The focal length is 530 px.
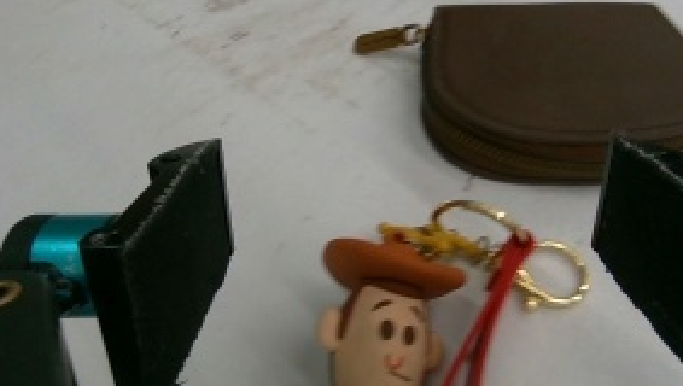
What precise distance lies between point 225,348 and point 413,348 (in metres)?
0.056

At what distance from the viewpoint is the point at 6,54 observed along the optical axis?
0.248 meters

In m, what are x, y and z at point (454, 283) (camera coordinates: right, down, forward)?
(0.029, 0.023, 0.134)

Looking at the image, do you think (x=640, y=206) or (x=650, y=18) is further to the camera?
(x=650, y=18)

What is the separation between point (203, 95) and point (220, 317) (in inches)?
4.12

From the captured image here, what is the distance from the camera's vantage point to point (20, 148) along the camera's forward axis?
208mm

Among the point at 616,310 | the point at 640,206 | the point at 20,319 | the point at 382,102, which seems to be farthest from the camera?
the point at 382,102

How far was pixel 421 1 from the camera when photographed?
0.884ft

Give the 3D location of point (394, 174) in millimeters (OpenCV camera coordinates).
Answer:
(20, -7, 193)

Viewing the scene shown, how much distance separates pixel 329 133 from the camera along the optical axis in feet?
0.681

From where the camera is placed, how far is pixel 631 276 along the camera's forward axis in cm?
9.4

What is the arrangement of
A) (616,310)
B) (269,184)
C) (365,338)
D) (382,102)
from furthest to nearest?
(382,102), (269,184), (616,310), (365,338)

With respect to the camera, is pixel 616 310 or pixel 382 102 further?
pixel 382 102

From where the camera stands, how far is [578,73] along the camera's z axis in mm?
187

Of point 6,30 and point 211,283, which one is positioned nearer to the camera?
point 211,283

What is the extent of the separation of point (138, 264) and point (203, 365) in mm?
84

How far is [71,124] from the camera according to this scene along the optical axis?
216mm

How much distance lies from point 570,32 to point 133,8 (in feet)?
0.682

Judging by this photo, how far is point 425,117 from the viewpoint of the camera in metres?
0.205

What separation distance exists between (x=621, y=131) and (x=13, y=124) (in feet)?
0.754

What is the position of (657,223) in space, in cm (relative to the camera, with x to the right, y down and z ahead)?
(5.4, 0.5, 8.7)

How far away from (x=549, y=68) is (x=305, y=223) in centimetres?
10.5

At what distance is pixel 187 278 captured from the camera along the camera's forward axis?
0.297 ft
